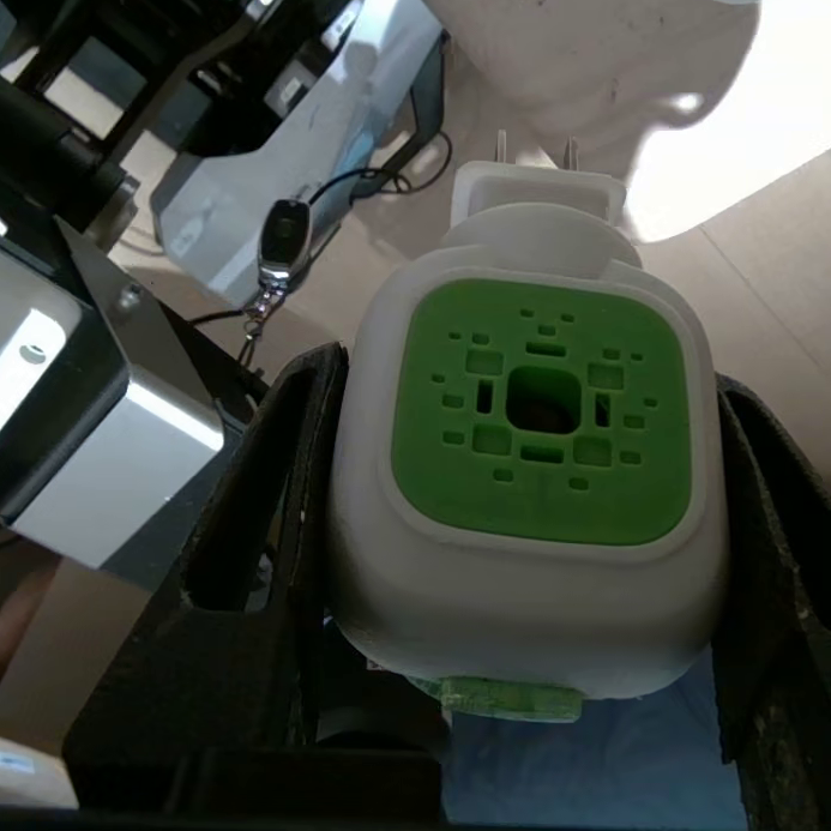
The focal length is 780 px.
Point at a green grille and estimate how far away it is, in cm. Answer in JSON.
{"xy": [542, 404], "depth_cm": 10.9}
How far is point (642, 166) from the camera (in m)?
0.294
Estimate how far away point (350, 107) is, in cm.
91.7
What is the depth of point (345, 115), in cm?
92.3
